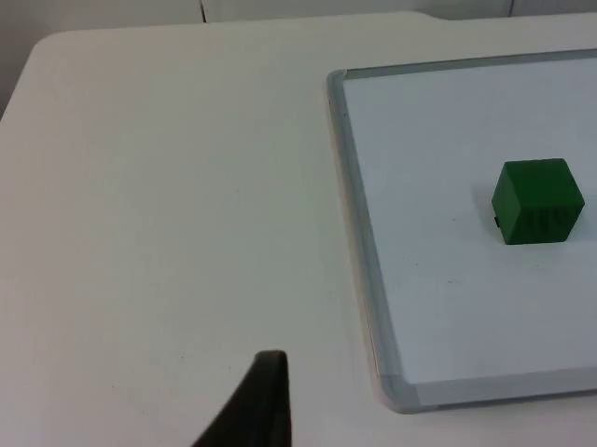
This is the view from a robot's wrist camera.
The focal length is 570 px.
Question: Which one is less deep in the scene, point (x=270, y=223) or point (x=413, y=324)?
Answer: point (x=413, y=324)

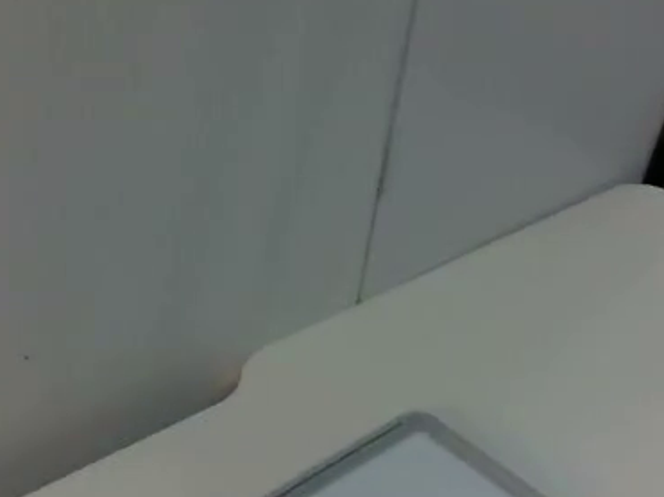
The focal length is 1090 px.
Question: Which one is less deep in the scene, point (x=161, y=61) or point (x=127, y=374)?
Answer: point (x=161, y=61)

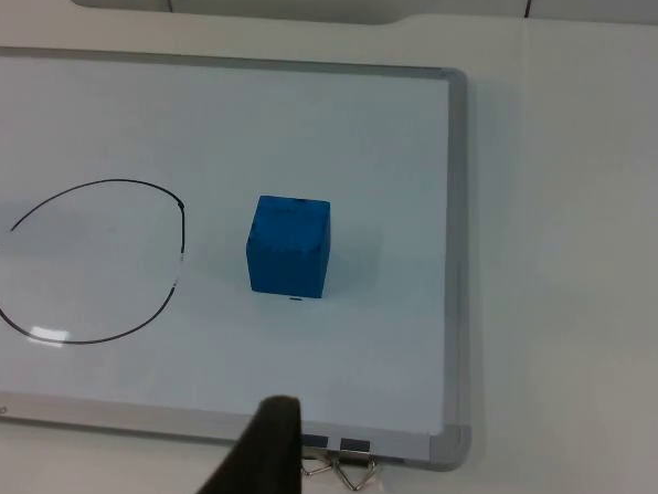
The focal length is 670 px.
Question: Which one is less deep in the scene, point (x=186, y=264) or point (x=213, y=19)?
Answer: point (x=186, y=264)

